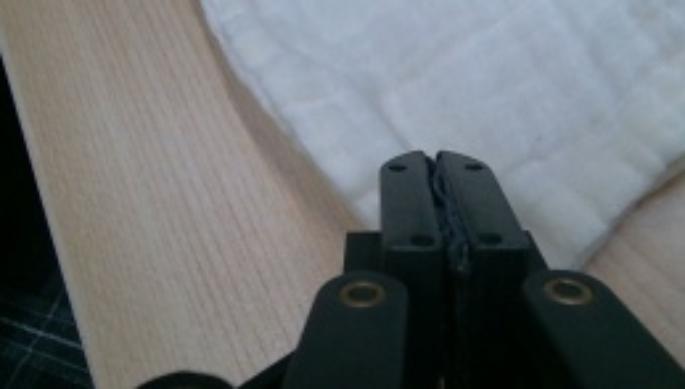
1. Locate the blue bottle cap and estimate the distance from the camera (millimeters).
Not found
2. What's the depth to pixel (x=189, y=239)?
132 millimetres
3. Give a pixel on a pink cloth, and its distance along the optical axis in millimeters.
Not in frame
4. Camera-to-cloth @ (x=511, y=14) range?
130 millimetres
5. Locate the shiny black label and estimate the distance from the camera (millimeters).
Not found
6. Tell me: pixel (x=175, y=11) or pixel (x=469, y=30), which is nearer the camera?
Pixel (x=469, y=30)
